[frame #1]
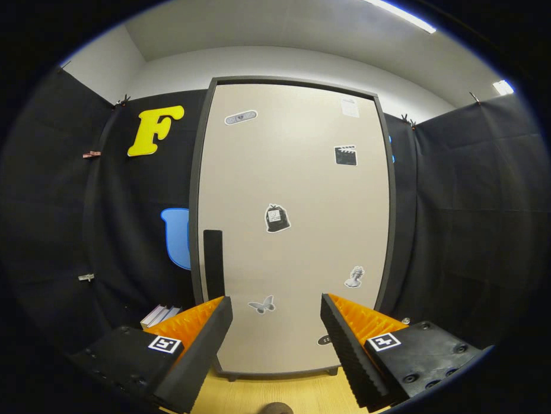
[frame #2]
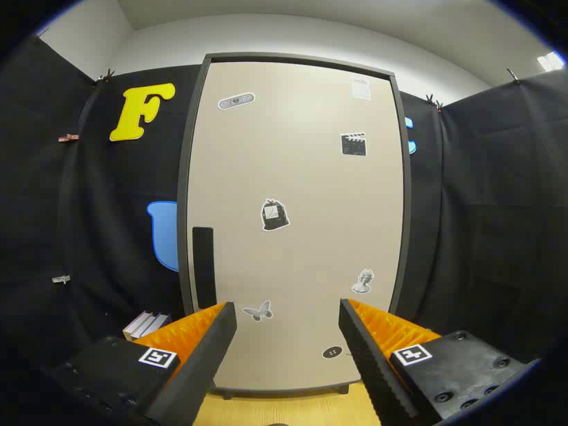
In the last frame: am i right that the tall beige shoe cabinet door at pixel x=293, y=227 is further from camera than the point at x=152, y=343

yes

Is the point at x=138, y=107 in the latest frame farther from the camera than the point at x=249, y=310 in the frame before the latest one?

yes

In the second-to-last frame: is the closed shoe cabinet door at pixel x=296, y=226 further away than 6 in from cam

yes

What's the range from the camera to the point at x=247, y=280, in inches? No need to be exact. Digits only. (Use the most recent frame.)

13

